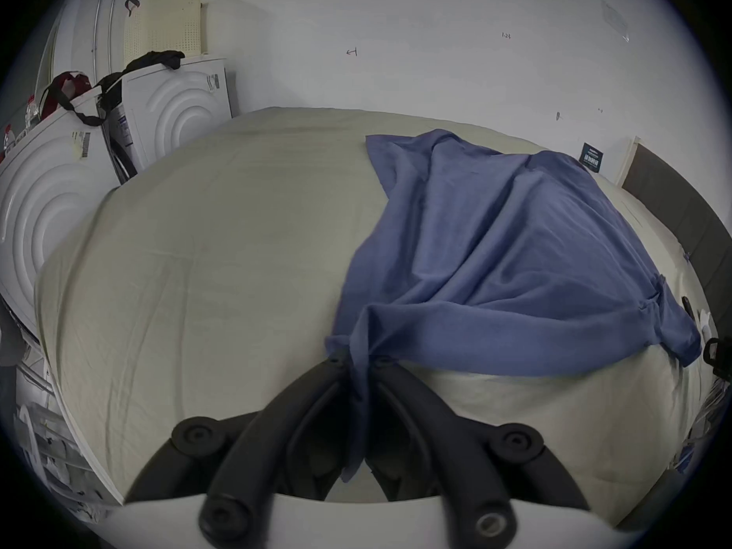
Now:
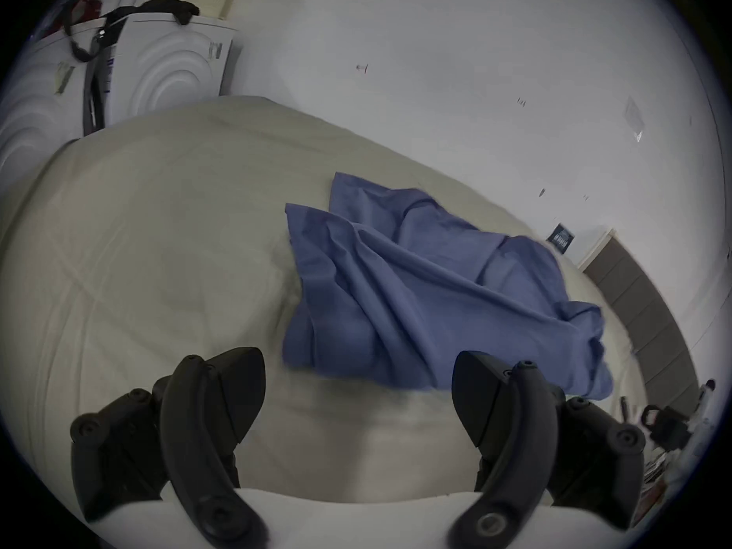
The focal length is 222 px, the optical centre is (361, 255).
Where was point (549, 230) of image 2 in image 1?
[577, 153]
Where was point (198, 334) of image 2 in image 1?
[297, 247]
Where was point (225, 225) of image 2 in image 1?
[293, 186]
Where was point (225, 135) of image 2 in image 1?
[260, 138]
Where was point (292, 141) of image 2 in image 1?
[318, 127]
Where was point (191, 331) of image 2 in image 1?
[290, 247]
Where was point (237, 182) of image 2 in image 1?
[289, 161]
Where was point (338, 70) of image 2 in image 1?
[331, 61]
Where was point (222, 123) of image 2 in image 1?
[251, 131]
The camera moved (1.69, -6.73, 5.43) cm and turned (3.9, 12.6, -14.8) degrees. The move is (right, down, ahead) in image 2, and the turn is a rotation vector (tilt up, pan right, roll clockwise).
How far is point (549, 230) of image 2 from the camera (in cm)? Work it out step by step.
Same point in image 1: (577, 153)
Lens distortion: too large to triangulate
Depth by eye ≈ 91.2 cm
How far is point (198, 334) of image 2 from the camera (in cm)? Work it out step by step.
Same point in image 1: (297, 247)
Lens distortion: too large to triangulate
Depth by eye ≈ 11.9 cm
